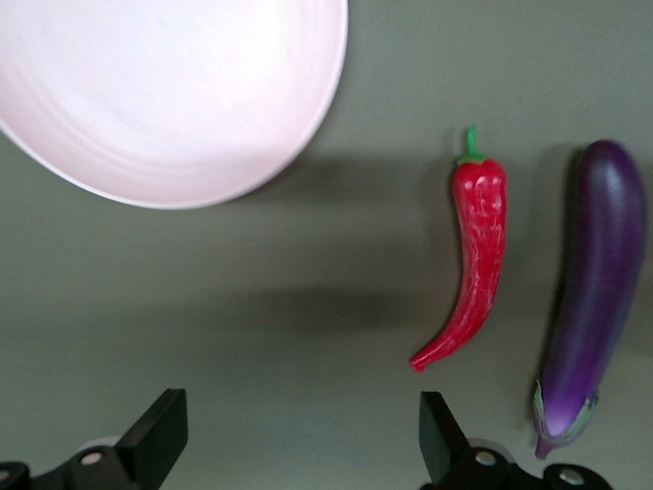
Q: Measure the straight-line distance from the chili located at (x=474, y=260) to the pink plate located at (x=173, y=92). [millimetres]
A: Approximately 208mm
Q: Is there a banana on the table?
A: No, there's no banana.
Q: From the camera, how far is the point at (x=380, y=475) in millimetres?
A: Approximately 332mm
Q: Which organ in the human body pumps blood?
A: The heart
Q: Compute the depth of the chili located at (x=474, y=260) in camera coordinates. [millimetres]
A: Approximately 254mm
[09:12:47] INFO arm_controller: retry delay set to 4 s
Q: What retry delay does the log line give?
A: 4 s
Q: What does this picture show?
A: A pale plate, a red chili pepper and a purple eggplant lie on a grayish surface, with two black gripper fingers at the bottom edge.
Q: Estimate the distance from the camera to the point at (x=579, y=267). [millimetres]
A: Approximately 263mm
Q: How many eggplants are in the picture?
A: There is one eggplant.
